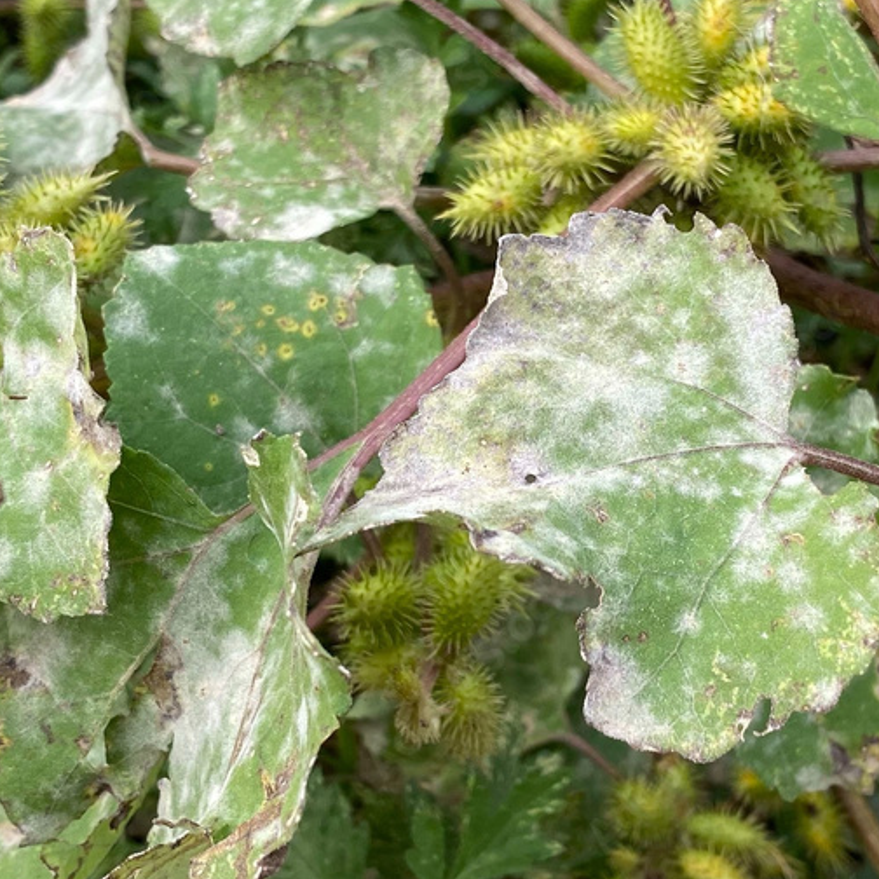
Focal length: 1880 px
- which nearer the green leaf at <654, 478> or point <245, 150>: the green leaf at <654, 478>
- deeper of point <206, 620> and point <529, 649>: point <529, 649>
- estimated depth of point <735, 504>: 27.9 centimetres
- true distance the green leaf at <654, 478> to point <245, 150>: 11.8 centimetres
